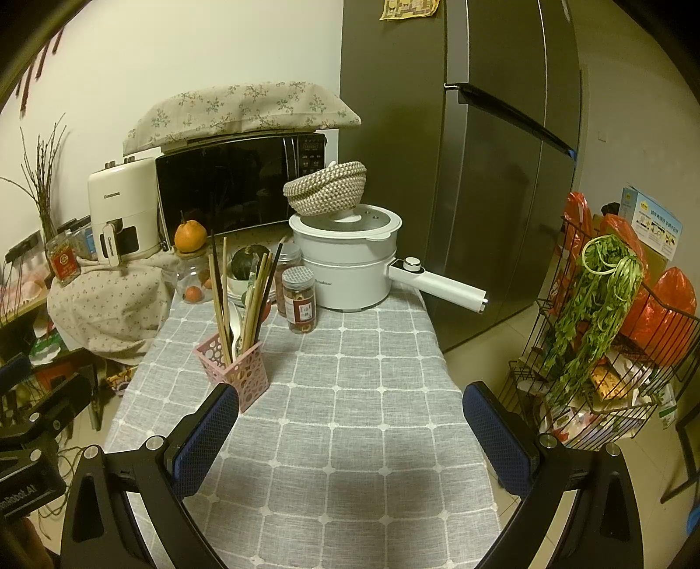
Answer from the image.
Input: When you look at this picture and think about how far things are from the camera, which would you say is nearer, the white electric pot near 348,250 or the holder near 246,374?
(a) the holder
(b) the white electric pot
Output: a
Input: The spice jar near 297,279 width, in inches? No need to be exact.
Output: 2 inches.
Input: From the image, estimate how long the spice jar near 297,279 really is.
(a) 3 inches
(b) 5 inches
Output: b
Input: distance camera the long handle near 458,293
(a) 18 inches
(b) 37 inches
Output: a
